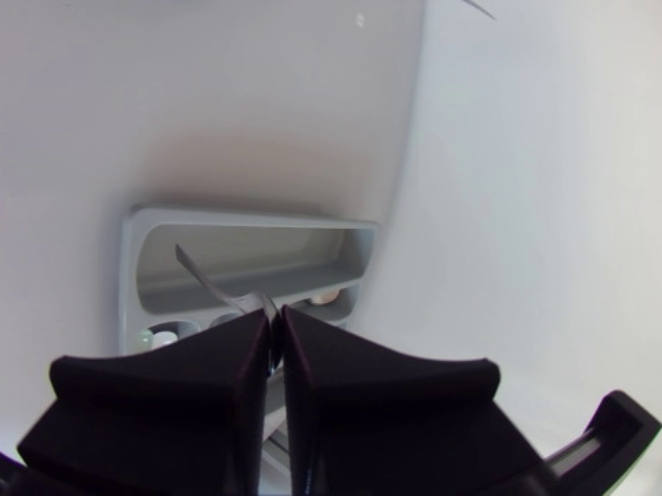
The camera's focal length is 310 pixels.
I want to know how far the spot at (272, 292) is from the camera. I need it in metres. About 0.317 metres
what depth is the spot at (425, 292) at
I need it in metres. About 0.636 metres
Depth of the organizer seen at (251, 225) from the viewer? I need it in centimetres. About 25.0 centimetres
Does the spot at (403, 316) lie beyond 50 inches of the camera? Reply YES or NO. NO
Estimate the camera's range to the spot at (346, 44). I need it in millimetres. About 348 millimetres
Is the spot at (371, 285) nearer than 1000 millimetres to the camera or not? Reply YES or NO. YES
